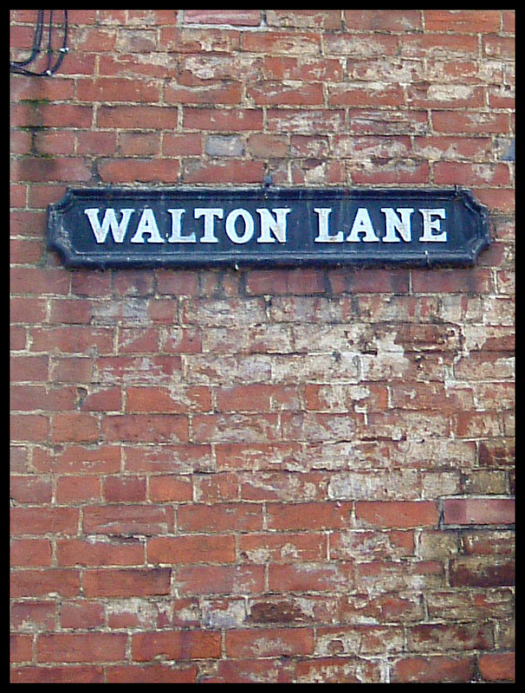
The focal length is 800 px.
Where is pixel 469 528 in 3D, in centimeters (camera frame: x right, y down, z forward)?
(60, 53, 230)

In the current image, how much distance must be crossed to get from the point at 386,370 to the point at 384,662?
2.71 feet

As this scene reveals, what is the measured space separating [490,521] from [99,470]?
1.14 metres

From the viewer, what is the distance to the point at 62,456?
7.45ft

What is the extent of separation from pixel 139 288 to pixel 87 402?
366mm

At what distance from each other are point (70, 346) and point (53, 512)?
1.56ft

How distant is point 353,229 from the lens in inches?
94.3

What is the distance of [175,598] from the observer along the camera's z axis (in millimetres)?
2230

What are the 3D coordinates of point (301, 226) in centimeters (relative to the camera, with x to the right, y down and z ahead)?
(12, -36, 239)

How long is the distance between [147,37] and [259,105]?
1.34ft

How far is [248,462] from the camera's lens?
7.52 ft

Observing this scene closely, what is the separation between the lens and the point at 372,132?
2465mm

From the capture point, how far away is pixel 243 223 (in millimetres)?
2387

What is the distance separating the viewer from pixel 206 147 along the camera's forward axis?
2.43m

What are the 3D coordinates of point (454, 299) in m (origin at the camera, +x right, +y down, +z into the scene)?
(0.58, -0.14, 2.40)

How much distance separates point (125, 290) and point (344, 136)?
82 cm

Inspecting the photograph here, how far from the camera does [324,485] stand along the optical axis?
2.29 meters

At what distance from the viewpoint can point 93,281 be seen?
2.36 meters
